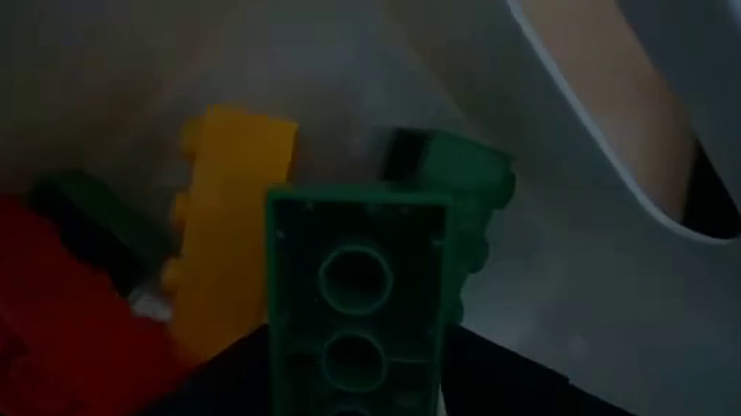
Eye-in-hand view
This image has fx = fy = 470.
<question>Straight-line distance, gripper fingertips to the long green brick @ x=355, y=359?</question>
<answer>17 millimeters</answer>
<question>Fingertips to the red brick @ x=12, y=338, what's the distance?</question>
<answer>73 millimeters</answer>
<question>Can you tell me how I should move the hand, sideways, vertically and forward or back, to get to the yellow brick @ x=225, y=216?</question>
<answer>31 millimeters left, 29 millimeters up and 5 millimeters forward</answer>
